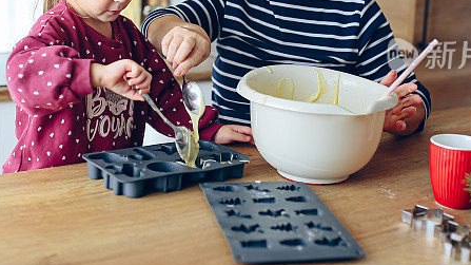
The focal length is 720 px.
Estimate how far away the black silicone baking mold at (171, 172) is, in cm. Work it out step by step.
Endpoints: (91, 178), (247, 156)
Real size ≈ 28.0 cm
Apparent size = √((247 - 91)² + (178 - 156)²) = 158 px
Depth = focal length × real size / apparent size = 720 × 28.0 / 158 = 127.6 cm
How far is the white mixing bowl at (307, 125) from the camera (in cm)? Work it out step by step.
Endpoints: (238, 93), (396, 93)
Real size ≈ 27.2 cm
Apparent size = 396 - 238 = 158 px
Depth = focal length × real size / apparent size = 720 × 27.2 / 158 = 123.9 cm
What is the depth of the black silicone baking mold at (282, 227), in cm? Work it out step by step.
Endpoints: (201, 184), (363, 255)
Real size ≈ 26.5 cm
Apparent size = √((363 - 201)² + (255 - 184)²) = 177 px
Depth = focal length × real size / apparent size = 720 × 26.5 / 177 = 107.8 cm
